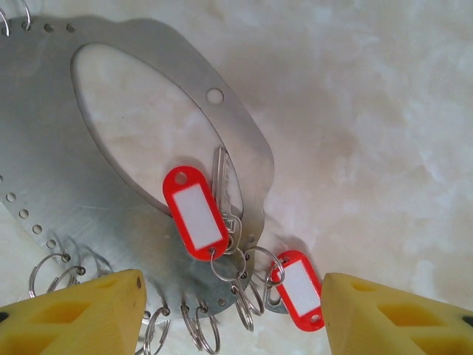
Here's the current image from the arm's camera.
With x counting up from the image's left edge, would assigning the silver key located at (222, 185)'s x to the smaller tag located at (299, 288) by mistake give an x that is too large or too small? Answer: Too small.
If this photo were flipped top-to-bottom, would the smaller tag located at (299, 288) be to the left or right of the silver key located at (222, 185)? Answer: Right.
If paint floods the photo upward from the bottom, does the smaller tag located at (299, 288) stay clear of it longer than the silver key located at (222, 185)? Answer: No.
